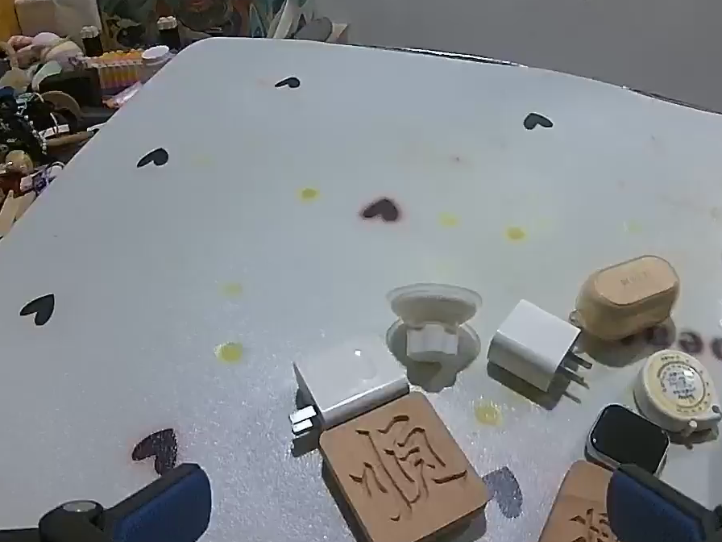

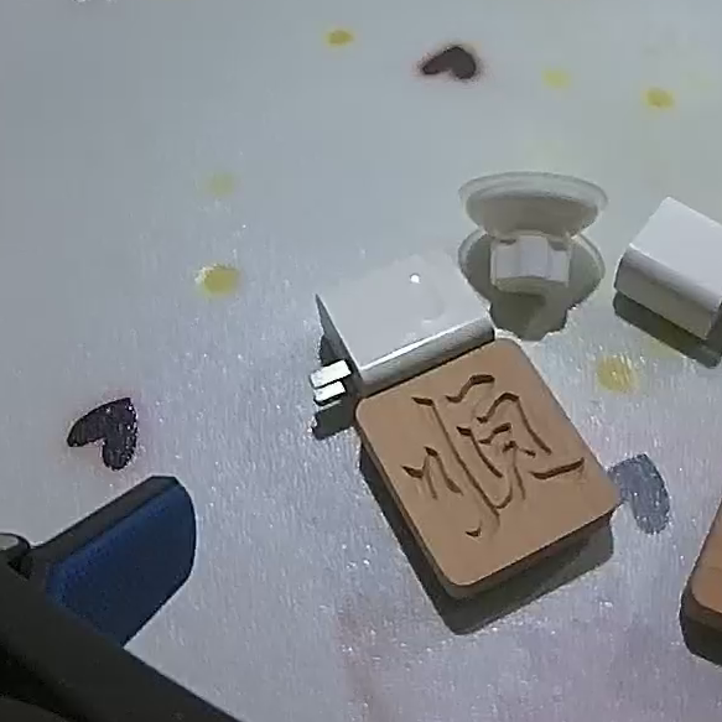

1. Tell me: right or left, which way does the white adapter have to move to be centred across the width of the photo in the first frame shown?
left
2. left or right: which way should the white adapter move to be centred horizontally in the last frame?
left
